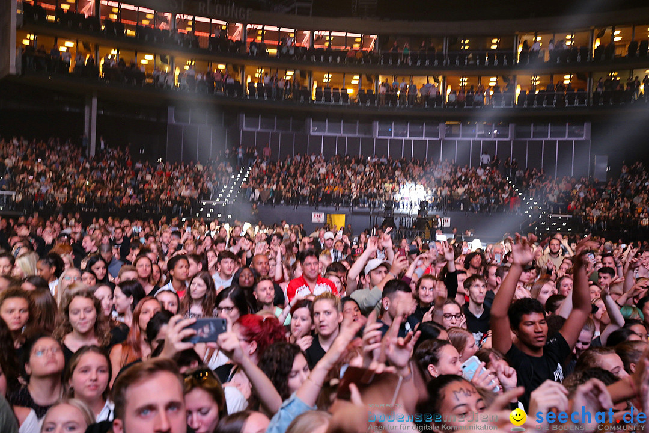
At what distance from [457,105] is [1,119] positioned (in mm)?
23958

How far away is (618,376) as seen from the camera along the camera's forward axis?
380cm

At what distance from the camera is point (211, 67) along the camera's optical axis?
113 ft

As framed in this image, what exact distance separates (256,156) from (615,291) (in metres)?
24.3

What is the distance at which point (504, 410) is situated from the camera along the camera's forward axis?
93.1 inches

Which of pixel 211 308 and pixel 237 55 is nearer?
pixel 211 308

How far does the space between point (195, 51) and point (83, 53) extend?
234 inches

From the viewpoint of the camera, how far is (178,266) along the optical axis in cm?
720

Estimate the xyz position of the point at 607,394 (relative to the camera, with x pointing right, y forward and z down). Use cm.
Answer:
(121, 249, 76)

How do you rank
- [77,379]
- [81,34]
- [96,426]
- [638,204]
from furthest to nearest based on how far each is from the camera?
[81,34] → [638,204] → [77,379] → [96,426]

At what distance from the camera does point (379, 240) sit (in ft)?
39.3

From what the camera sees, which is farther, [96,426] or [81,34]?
[81,34]

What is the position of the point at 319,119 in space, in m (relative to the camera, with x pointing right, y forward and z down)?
(-0.31, 34.81, -5.78)

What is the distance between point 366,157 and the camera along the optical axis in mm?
34312

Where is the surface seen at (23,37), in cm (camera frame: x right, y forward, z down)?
(-1528, 2953, -908)

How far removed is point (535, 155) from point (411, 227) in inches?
519

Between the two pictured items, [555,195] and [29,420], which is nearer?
[29,420]

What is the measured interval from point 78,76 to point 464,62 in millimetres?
20832

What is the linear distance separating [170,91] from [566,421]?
101 ft

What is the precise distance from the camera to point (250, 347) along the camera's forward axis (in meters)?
4.20

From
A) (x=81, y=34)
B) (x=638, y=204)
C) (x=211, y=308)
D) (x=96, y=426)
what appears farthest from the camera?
(x=81, y=34)

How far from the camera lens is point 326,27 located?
1377 inches

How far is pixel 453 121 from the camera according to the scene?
34344 mm
